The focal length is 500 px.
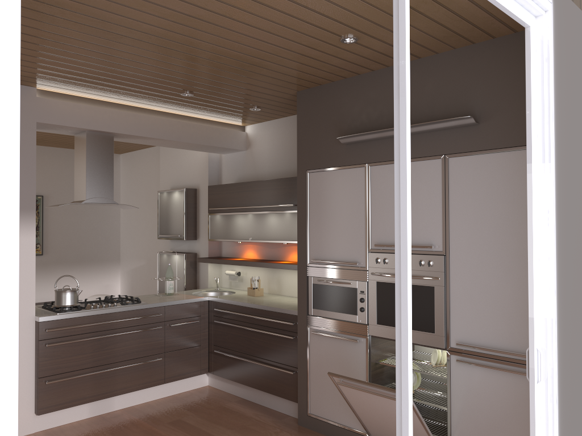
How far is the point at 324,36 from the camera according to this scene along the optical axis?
115 inches

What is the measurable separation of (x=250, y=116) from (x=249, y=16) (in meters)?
2.39

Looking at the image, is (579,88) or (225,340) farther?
(225,340)

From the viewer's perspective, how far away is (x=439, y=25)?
2764mm

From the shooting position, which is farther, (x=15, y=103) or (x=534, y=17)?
(x=534, y=17)

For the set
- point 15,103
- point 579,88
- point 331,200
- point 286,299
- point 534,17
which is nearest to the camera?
point 15,103

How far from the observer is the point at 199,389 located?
4.95m

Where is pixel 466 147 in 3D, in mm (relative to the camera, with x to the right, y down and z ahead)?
(1070, -428, 3076)

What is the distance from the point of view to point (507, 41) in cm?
290

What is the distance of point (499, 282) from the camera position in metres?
2.93

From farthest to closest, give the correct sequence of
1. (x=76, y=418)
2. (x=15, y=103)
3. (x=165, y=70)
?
(x=76, y=418) > (x=165, y=70) > (x=15, y=103)

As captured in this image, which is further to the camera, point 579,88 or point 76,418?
point 76,418

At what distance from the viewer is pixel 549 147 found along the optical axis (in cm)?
224

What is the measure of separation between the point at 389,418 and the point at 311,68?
94.0 inches

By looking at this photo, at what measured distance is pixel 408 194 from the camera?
1453 millimetres

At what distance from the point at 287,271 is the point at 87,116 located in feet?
7.58

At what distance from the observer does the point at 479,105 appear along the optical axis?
9.90 feet

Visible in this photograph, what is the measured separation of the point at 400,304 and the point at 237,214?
373cm

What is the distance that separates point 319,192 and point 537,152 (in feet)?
6.21

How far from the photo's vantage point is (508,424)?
2.88 m

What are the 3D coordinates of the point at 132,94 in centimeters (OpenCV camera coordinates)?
(-132, -102, 418)

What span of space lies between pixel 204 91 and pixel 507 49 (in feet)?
7.50

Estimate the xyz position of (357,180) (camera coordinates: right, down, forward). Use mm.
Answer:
(486, -271, 3671)
